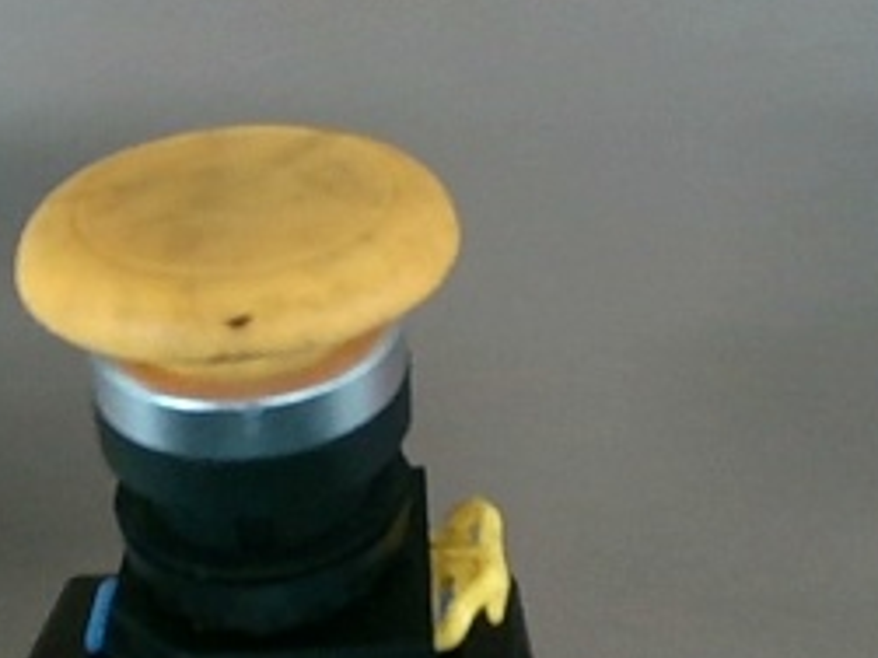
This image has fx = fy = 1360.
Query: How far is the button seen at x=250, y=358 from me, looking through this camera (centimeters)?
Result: 11.9cm.
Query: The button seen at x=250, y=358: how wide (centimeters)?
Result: 4.1cm.
